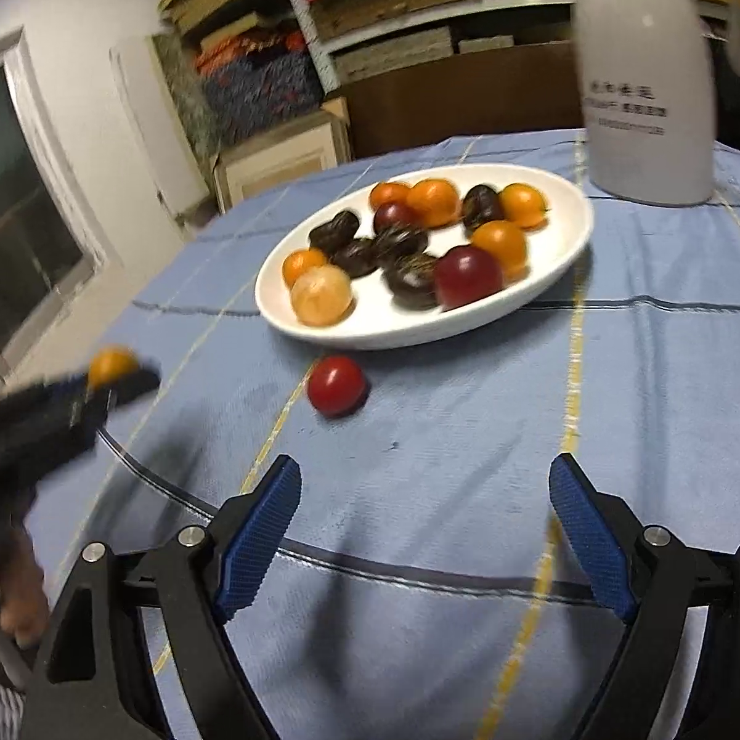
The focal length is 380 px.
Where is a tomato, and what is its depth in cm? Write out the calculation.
Location: (336, 385)
Edges: (311, 404), (359, 368)
Size in pixels = sqrt((359 - 311)**2 + (404 - 368)**2) = 60 px
Real size ~ 3.2 cm
Distance = focal length * real size / size in pixels = 380 * 3.2 / 60 = 20.3 cm
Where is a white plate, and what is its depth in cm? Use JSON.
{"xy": [569, 212], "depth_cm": 25.1}
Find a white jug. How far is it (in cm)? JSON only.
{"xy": [665, 93], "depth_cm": 20.7}
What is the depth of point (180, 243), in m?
1.22
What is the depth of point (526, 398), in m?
0.18
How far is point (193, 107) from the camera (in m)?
1.09
